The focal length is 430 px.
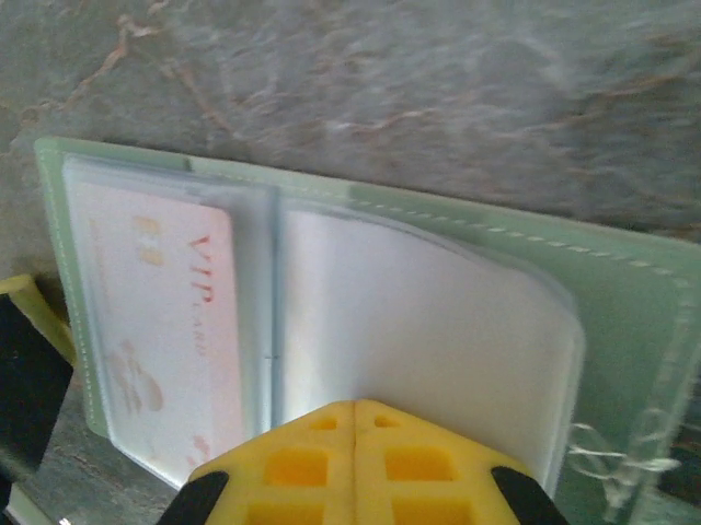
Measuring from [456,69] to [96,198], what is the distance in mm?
107

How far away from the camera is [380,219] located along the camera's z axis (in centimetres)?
8.3

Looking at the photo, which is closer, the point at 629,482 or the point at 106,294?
the point at 629,482

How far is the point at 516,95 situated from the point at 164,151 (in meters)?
0.086

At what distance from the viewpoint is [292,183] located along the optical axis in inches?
3.61

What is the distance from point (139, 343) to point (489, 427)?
0.341ft

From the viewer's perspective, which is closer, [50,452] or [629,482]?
[629,482]

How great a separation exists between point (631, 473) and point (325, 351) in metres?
0.060

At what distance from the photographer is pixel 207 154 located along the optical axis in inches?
4.04

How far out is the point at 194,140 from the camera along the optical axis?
0.340ft

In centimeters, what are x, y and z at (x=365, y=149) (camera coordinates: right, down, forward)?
(0.2, -2.1, 8.1)

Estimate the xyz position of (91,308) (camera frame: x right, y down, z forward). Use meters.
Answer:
(-0.087, 0.017, 0.141)

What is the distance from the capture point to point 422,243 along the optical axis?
7.9 cm

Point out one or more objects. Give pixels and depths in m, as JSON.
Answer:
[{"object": "credit card", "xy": [164, 317], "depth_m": 0.121}]

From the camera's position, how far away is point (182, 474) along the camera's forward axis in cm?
13.8

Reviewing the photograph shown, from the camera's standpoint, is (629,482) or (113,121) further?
(113,121)

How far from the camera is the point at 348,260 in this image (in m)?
0.087

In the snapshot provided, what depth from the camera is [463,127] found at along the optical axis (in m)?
0.071
